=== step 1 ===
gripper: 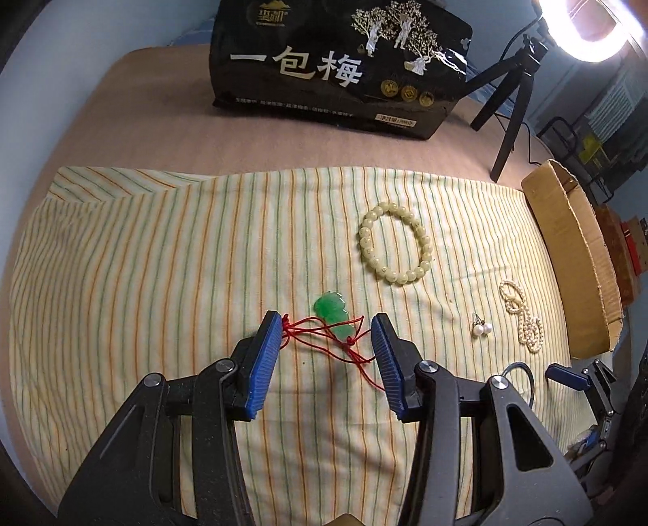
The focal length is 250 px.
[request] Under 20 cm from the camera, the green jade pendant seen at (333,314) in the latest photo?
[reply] Yes
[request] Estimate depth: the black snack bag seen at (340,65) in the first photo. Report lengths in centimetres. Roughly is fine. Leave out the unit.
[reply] 16
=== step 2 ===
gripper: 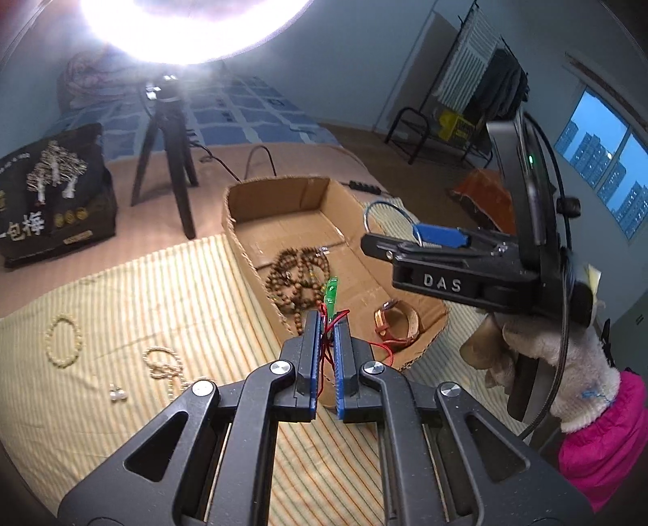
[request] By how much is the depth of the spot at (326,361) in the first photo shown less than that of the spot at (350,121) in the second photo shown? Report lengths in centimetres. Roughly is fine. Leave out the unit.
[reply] 169
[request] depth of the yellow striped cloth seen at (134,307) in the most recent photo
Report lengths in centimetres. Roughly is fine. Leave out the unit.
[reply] 20
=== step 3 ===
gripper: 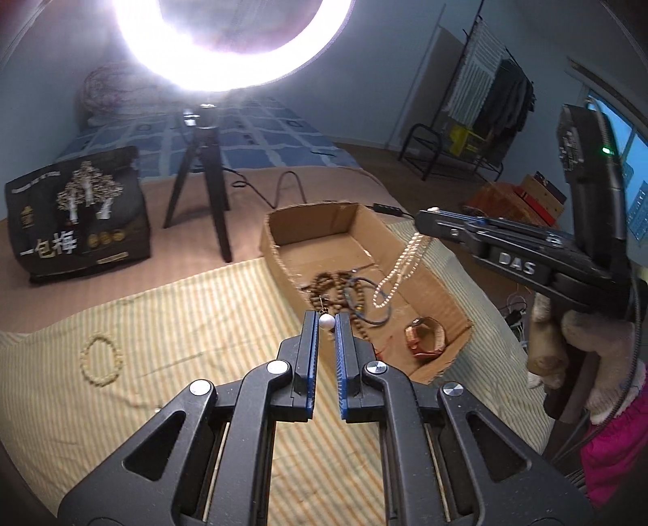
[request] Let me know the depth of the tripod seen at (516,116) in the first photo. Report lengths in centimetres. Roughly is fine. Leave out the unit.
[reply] 19
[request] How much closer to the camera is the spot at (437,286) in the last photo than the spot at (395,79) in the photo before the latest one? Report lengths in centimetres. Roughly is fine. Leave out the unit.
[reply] 131
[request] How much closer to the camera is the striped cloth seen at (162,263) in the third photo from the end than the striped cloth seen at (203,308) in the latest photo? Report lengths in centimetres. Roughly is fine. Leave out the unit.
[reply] 13
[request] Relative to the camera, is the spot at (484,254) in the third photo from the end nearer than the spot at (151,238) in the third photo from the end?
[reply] No
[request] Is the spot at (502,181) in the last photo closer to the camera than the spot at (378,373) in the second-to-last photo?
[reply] No
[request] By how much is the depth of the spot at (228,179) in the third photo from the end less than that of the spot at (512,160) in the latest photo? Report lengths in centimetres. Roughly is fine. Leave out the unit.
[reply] 197
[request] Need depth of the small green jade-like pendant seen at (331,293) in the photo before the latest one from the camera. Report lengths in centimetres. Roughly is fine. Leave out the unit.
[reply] 13
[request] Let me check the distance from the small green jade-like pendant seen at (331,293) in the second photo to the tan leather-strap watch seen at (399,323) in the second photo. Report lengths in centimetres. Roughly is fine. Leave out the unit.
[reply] 19
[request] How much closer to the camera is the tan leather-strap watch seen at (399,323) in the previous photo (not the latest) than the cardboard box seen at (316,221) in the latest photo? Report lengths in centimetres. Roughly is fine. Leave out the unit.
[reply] 7
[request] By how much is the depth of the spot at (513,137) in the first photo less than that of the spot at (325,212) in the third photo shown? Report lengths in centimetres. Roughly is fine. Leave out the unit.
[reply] 14
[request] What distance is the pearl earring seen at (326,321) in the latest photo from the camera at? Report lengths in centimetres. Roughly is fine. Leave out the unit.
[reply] 13
